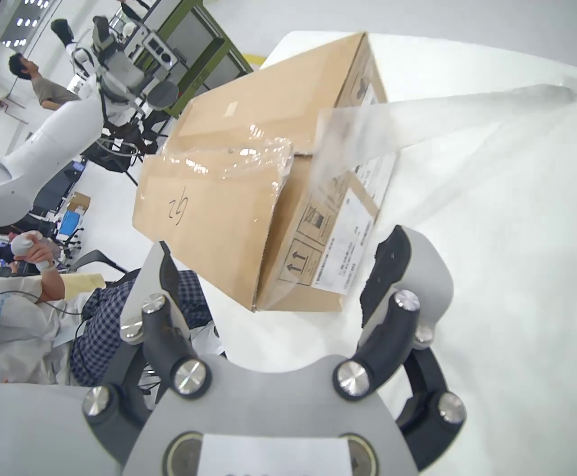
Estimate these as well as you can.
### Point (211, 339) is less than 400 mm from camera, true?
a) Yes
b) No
b) No

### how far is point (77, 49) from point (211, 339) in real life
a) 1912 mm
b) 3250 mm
b) 3250 mm

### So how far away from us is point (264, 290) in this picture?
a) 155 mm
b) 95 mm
a) 155 mm

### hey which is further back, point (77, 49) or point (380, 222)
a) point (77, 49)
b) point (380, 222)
a) point (77, 49)

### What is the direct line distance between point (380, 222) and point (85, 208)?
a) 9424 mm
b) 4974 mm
b) 4974 mm

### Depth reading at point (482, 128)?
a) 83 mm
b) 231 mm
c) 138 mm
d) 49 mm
b) 231 mm

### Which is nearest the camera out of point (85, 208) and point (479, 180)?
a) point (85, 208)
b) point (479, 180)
b) point (479, 180)

